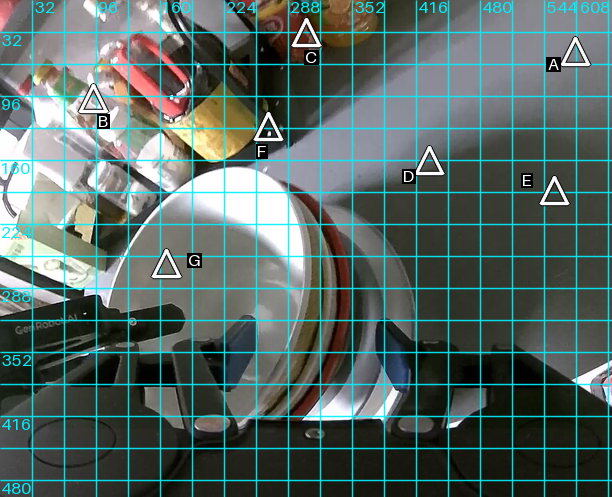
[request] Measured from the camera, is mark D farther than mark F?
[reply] No
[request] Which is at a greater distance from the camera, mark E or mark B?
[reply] Mark B.
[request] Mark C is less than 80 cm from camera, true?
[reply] Yes
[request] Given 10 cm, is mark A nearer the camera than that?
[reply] No
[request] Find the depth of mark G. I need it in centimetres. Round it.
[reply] Approximately 20 cm.
